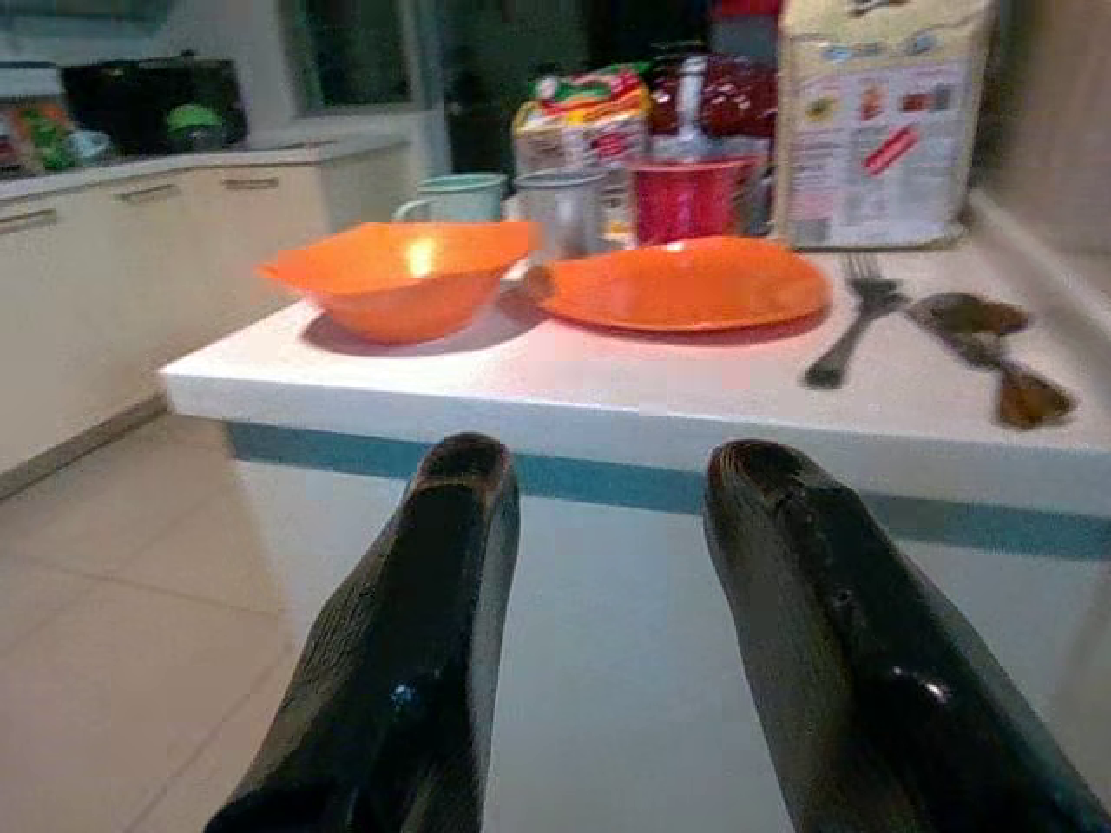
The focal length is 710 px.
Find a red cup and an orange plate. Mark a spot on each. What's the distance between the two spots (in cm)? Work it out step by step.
Red cup: pixel (688, 200), depth ≈ 61.4 cm
Orange plate: pixel (761, 269), depth ≈ 55.2 cm
Gap across the image ≈ 8.6 cm
Depth gap = 61.4 - 55.2 = 6.2 cm
Distance = √(gap across the image² + depth gap²) = √(8.6² + 6.2²) = 10.6 cm
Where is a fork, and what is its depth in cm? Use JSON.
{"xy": [880, 299], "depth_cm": 48.1}
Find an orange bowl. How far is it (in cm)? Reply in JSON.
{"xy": [394, 299], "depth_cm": 42.6}
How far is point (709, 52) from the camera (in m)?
0.733
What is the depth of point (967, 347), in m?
0.397
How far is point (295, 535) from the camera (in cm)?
52.3
